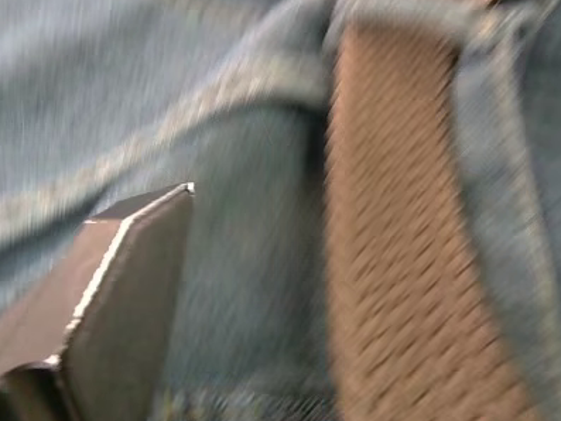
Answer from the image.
Q: how far the point at [519, 209] from the point at [512, 249]
Measure in centimetres. No need to be exact.
A: 1 centimetre
Q: how far the point at [93, 280] from the point at [112, 211]
Measure in centimetres. No need to be exact.
A: 3 centimetres
Q: how far the point at [301, 95] from the point at [489, 202]
Measure in centimetres. No need to be exact.
A: 5 centimetres
Q: Give the depth of the point at [301, 95] relative to the camera. Measure in centimetres. No need to be exact.
A: 14 centimetres
Q: Guess how far the point at [93, 280] is from the lens. Measure in centimetres. No need to be exact.
A: 7 centimetres
Q: How far off is the point at [512, 249] from whoever took this picture, in centimetres? No need to be exact.
A: 12 centimetres
Q: I'm trying to tell which is farther from the camera, the point at [112, 211] or the point at [519, 209].
A: the point at [519, 209]
